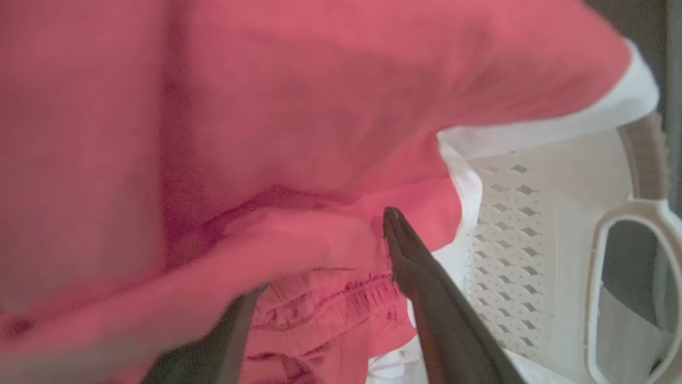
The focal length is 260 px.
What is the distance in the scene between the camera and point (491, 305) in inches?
6.97

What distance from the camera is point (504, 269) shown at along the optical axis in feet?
0.540

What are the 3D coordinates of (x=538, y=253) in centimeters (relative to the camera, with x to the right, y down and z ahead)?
(11.4, 4.1, 14.6)

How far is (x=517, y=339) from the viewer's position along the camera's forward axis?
16.3cm

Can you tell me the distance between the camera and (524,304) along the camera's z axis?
0.157m

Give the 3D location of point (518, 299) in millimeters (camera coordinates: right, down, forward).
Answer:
(113, 74, 160)

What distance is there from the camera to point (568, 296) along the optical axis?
13.8 centimetres

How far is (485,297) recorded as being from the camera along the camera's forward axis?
0.180 meters

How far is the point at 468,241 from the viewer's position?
180mm

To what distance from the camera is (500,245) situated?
16.4 cm

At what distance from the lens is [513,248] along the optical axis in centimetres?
15.7

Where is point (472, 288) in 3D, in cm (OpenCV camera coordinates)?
(9.7, 7.8, 18.8)
